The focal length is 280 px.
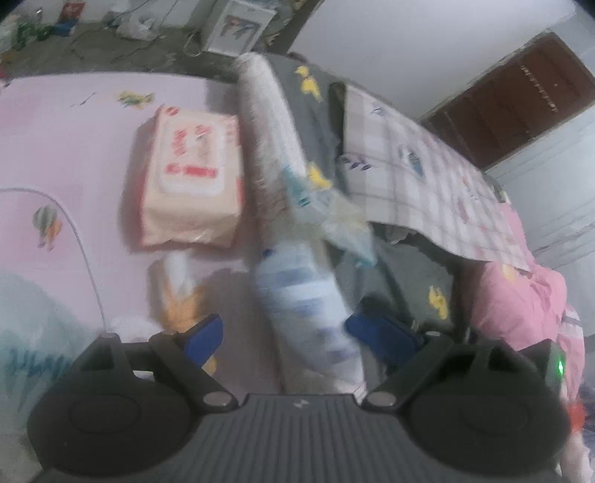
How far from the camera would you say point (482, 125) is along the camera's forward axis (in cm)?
188.9

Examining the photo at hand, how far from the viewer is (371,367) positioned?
1.044 feet

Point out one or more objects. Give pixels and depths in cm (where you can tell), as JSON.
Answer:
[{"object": "floor", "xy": [164, 57], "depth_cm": 94.8}, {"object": "white cable", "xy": [84, 253]}, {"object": "checked cloth", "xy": [427, 167], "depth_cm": 51.1}, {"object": "crumpled clear bag", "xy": [345, 222]}, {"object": "peach tissue pack", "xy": [189, 174], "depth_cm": 27.0}, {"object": "pink bed sheet", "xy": [74, 148], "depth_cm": 24.3}]

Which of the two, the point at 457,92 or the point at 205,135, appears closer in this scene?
the point at 205,135

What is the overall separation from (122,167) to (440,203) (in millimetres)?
546

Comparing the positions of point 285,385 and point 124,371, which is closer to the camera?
point 124,371

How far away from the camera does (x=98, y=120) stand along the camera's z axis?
27.0 cm

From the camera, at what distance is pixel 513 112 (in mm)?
1609

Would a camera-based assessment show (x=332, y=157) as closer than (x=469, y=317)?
Yes

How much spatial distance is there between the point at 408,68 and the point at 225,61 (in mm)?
1394

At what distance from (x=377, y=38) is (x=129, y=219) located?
1927 mm

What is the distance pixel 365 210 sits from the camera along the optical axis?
1.298 ft

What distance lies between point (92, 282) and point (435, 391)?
294mm

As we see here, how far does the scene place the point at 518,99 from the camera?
1.534 m

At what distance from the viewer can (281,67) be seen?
386 mm

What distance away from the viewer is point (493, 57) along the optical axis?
4.863 ft

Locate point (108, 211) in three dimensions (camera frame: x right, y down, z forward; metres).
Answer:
(-0.215, -0.050, 0.253)

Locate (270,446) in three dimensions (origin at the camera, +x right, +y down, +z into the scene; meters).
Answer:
(-0.006, 0.038, 0.046)
